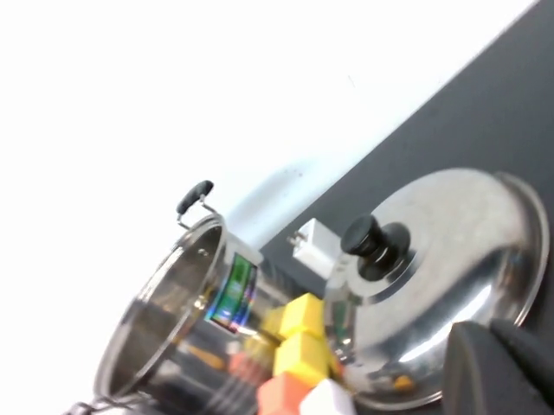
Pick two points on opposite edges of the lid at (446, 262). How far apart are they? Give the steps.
Actual span ≈ 20.5 cm
Opposite edges: (341, 360), (529, 186)
Apparent span = √((529 − 341)² + (360 − 186)²) = 256 px
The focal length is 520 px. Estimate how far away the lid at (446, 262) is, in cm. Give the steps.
Distance = focal length × actual span ÷ apparent span = 520 × 20.5 ÷ 256 = 41.6 cm
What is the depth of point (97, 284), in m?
0.931
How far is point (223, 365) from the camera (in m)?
0.501
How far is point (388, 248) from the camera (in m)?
0.422
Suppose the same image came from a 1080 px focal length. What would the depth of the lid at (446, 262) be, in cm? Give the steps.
Distance = focal length × actual span ÷ apparent span = 1080 × 20.5 ÷ 256 = 86.5 cm
